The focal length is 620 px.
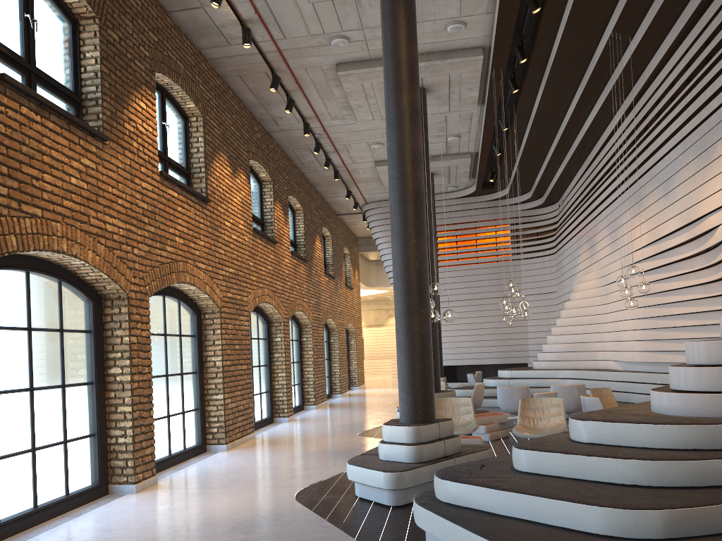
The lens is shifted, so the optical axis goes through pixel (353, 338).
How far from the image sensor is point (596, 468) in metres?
4.01

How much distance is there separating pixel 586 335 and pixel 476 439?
6118 millimetres

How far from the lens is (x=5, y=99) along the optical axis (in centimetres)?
515

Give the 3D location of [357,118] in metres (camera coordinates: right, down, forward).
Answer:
(0.08, -4.27, 12.12)

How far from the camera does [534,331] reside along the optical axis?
1797cm

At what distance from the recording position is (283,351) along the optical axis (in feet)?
44.4

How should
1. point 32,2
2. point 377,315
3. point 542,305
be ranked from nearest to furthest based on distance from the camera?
point 32,2 → point 542,305 → point 377,315

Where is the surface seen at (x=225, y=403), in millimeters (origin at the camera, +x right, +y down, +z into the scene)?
(-2029, 1048, 9816)

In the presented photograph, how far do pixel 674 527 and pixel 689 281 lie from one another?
6.15 metres

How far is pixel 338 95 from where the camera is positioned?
1131 cm

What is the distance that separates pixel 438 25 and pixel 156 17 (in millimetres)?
3935

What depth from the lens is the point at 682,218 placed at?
7.91 meters

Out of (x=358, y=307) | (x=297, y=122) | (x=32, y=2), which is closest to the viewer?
(x=32, y=2)

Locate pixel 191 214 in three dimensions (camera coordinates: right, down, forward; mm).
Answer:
(-2307, -1752, 8834)

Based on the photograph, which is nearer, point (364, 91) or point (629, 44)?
point (629, 44)

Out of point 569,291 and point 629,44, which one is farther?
point 569,291

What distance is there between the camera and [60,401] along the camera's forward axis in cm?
628

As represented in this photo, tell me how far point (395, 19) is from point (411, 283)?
108 inches

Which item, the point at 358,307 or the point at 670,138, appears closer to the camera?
the point at 670,138

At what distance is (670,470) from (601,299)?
8966 mm

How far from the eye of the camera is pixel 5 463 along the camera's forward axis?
18.0 feet

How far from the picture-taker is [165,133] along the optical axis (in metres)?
8.70

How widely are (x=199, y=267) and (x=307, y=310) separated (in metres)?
6.95
